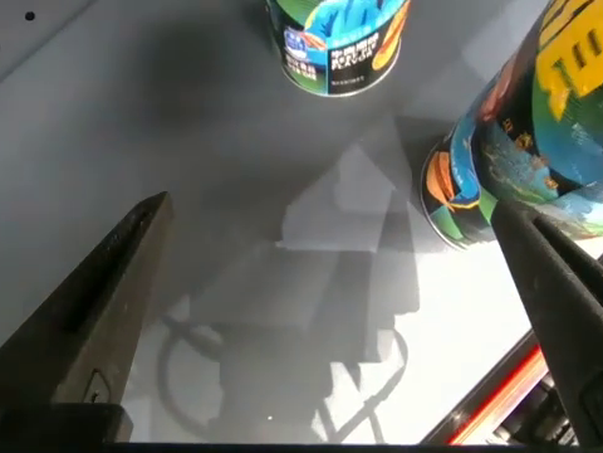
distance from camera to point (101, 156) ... 17.7 centimetres
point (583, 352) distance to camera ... 8.5 centimetres
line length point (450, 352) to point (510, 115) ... 10.1 centimetres
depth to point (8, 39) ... 17.4 centimetres
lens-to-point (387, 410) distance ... 16.2 centimetres
